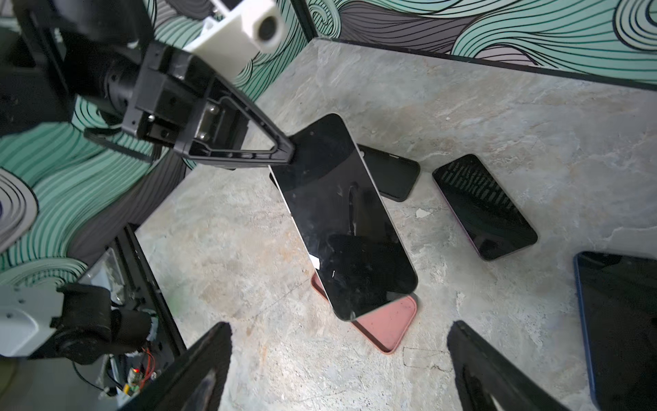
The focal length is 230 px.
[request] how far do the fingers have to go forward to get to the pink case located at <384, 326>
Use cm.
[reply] 14.2 cm
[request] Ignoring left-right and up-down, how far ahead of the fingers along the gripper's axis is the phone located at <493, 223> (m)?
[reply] 0.200 m
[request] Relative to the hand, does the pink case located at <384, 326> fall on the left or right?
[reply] Right
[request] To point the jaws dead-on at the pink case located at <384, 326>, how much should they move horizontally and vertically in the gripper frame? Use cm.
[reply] 6.4 cm to the right, then 18.6 cm down
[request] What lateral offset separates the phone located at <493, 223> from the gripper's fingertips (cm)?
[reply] 21.1 cm to the right
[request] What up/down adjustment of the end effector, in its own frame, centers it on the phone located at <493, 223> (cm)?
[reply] 7.5 cm down
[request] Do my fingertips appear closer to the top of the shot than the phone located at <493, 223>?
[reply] No
